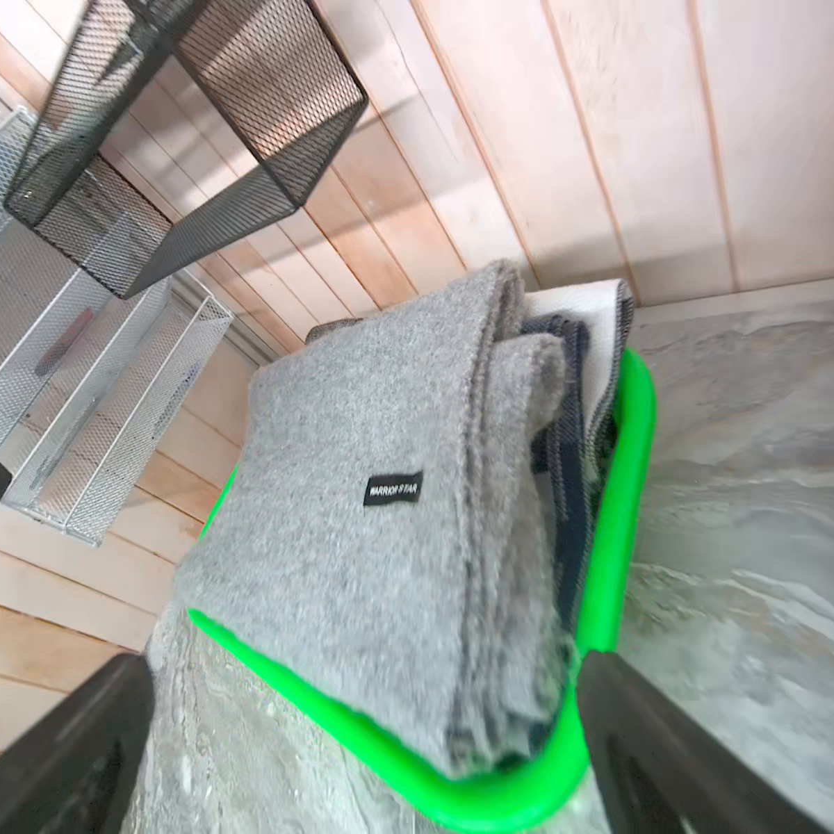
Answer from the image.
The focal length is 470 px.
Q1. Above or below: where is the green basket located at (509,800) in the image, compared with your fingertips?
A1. Below.

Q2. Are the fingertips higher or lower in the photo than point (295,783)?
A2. Higher.

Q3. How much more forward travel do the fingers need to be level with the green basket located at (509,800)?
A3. 5.0 cm.

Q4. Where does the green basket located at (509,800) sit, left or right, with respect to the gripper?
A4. Right.

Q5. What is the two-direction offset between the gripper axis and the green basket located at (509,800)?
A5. Right: 5.9 cm, down: 14.5 cm.

